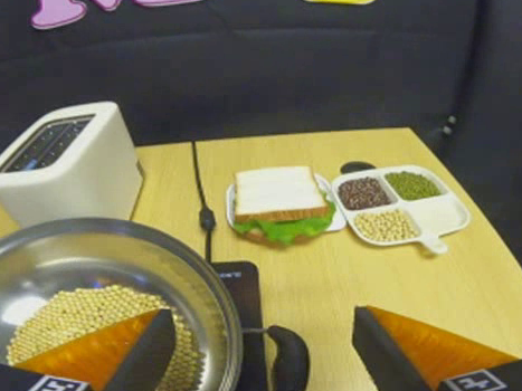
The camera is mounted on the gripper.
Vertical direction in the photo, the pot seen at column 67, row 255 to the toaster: up.
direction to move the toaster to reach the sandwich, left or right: right
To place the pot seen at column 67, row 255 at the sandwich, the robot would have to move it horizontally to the right in the image.
